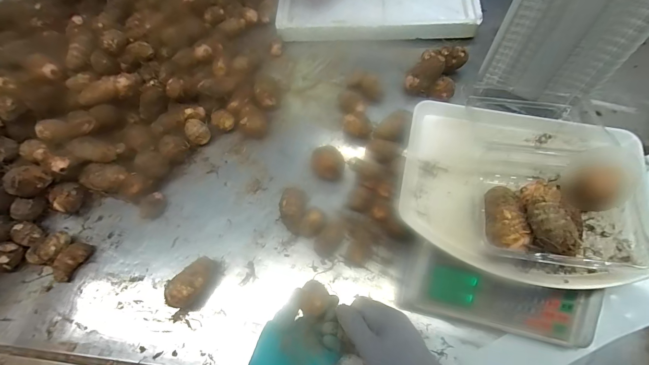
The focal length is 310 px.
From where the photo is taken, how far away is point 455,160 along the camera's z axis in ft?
1.430

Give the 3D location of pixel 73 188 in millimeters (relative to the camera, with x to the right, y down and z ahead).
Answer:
(-455, 12, 568)

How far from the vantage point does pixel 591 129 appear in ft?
1.396

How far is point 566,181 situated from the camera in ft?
1.267

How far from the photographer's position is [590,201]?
37.3 centimetres

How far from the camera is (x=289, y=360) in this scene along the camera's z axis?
348 mm

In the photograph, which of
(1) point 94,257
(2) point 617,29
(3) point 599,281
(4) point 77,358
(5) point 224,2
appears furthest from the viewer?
(5) point 224,2

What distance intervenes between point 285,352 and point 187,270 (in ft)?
0.848

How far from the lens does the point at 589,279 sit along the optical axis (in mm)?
365

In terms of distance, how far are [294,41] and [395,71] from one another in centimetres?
24.5

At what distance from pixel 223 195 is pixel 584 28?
2.012 feet

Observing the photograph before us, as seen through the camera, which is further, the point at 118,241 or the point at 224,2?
the point at 224,2

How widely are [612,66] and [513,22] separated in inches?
6.02

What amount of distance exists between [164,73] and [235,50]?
0.166m

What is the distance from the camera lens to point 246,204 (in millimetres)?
563

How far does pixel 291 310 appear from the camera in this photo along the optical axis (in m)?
0.375

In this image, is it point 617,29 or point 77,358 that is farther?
point 77,358

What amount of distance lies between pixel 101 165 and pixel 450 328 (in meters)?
0.650

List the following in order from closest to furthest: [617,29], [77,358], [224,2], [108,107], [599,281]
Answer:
[599,281]
[617,29]
[77,358]
[108,107]
[224,2]

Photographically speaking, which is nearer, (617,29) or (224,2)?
(617,29)

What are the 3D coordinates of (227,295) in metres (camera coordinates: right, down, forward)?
(-0.153, 0.178, 0.494)

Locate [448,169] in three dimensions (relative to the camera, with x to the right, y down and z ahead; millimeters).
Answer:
(172, -18, 433)

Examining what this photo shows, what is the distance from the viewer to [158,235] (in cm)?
55.3
